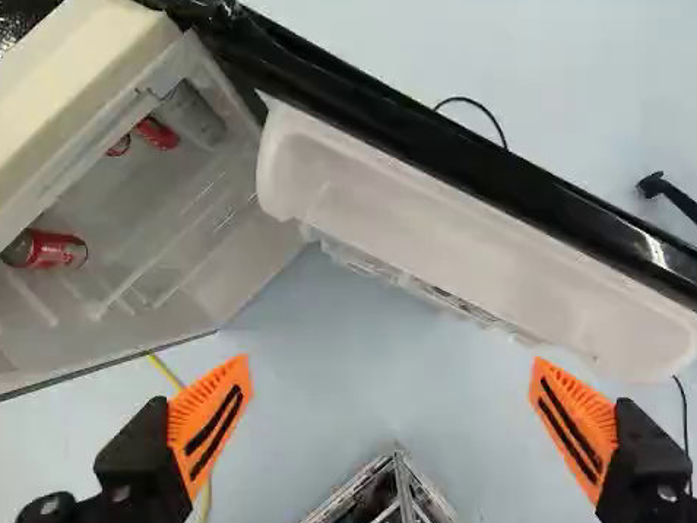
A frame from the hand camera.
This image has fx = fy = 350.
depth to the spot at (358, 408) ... 98.8 cm.
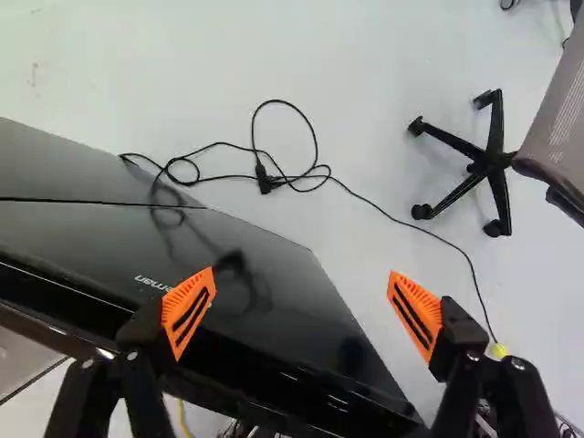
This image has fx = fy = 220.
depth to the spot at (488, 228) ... 99.1 cm.
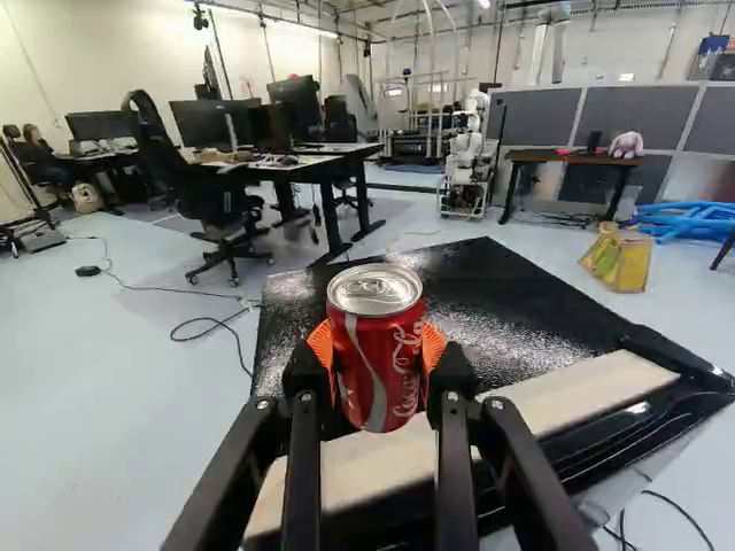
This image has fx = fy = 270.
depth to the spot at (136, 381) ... 126.9 cm.
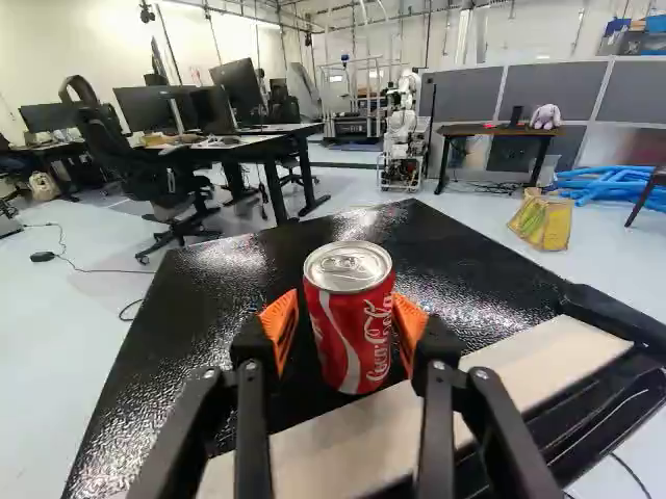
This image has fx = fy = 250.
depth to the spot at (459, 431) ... 16.2 cm.
